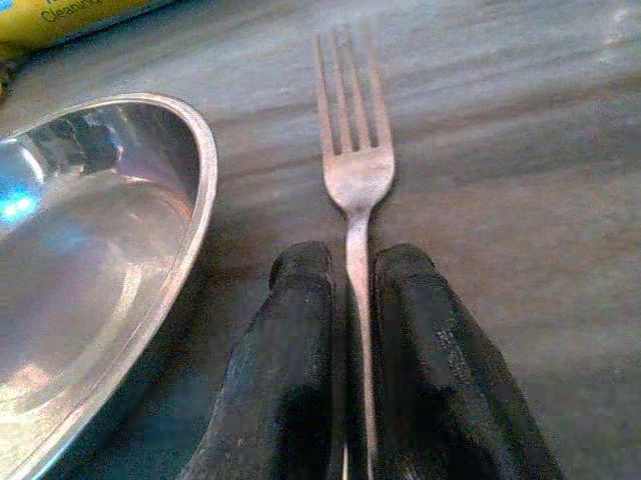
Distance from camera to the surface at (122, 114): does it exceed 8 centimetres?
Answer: Yes.
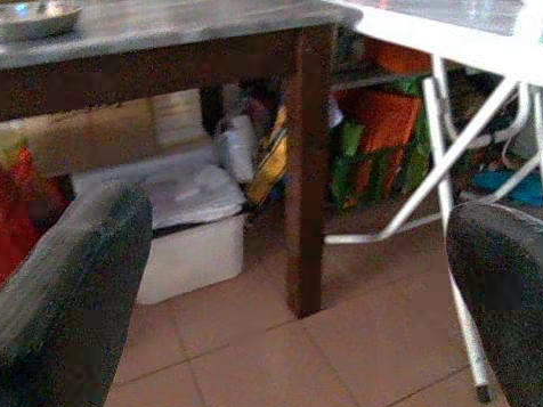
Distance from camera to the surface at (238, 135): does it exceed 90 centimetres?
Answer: Yes.
